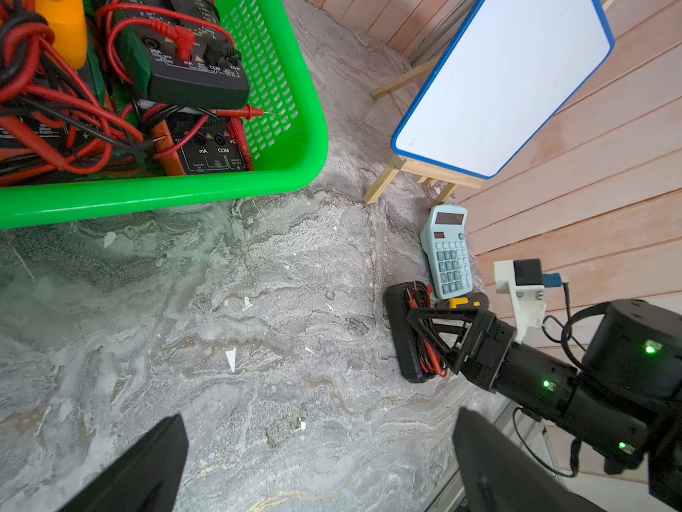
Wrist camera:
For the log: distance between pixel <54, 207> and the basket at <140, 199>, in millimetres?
My estimate is 34 millimetres.
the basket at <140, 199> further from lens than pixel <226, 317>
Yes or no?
No
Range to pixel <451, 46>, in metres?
0.289 metres or so.
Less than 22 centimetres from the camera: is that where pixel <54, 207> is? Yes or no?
Yes
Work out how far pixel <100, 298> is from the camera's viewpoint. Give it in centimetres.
I'd say 19.3 centimetres.
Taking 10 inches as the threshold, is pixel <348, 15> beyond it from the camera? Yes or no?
Yes
